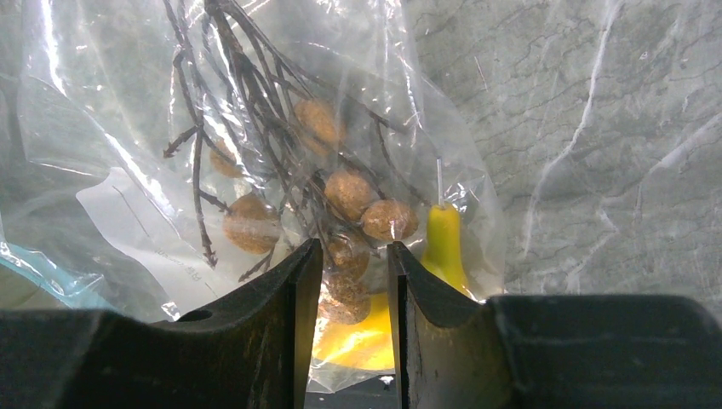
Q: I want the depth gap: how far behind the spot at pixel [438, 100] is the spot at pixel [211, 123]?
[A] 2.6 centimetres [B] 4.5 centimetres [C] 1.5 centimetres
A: B
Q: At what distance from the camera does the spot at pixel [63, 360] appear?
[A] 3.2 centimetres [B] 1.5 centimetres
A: A
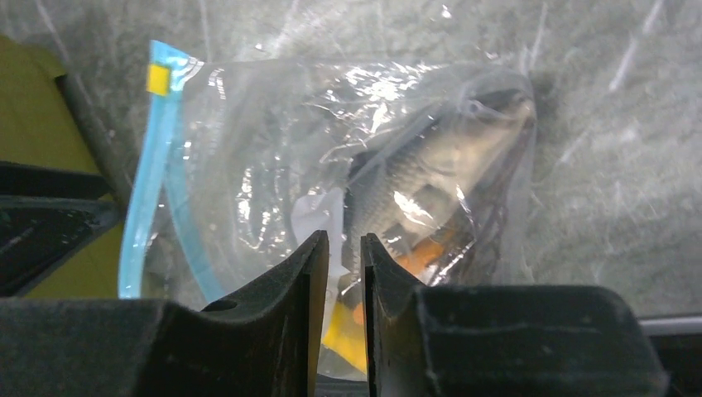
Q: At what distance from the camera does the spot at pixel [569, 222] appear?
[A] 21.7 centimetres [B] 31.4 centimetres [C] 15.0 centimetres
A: A
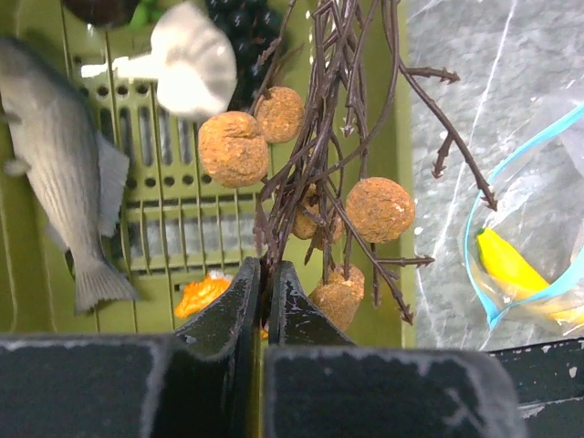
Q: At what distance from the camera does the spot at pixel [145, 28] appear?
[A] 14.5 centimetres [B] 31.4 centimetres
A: B
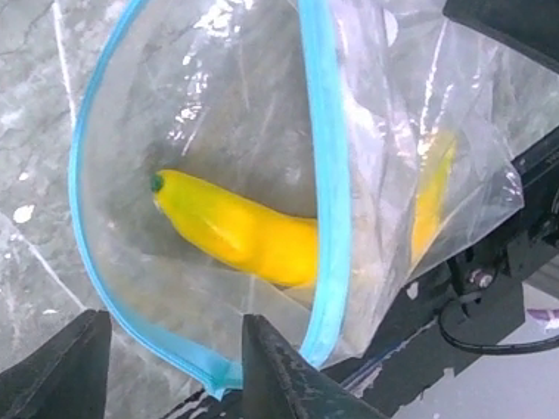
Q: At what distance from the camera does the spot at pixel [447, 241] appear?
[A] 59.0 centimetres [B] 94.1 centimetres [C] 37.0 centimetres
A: C
